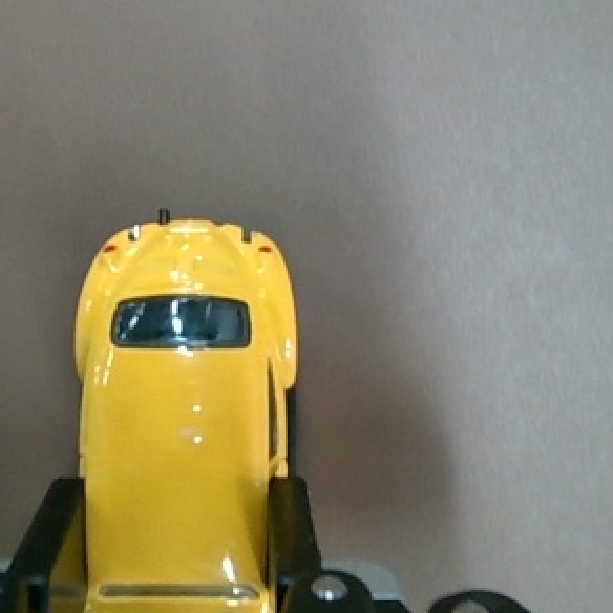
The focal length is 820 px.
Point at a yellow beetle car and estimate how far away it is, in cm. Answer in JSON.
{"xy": [185, 315], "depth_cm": 15.0}
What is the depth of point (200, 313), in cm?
15.0
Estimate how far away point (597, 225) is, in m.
0.173
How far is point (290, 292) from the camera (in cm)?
16.7
